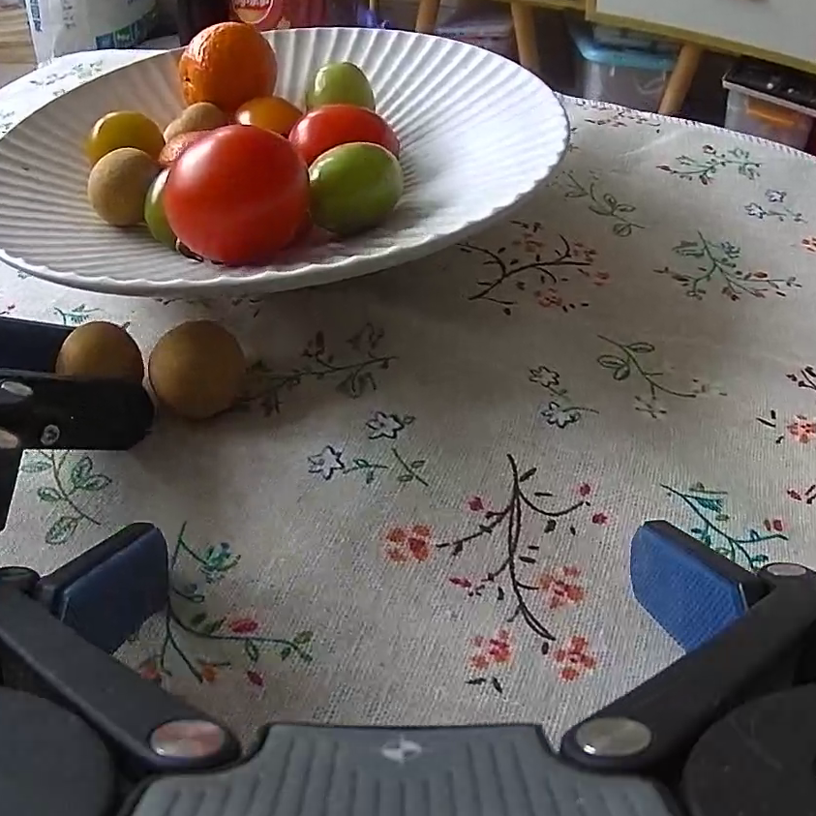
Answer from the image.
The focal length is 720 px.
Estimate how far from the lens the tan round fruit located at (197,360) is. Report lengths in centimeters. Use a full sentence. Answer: The range from the camera to the tan round fruit located at (197,360) is 17.5 cm.
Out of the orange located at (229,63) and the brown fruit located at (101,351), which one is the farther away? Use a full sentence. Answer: Comparing the orange located at (229,63) with the brown fruit located at (101,351), the object at greater depth is the orange.
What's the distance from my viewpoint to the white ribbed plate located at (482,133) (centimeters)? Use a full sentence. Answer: The white ribbed plate located at (482,133) is at a depth of 24.9 cm.
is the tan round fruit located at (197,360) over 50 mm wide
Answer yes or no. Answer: No.
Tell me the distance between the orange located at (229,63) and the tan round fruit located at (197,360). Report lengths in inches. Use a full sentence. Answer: The distance of the orange located at (229,63) from the tan round fruit located at (197,360) is about 5.6 in.
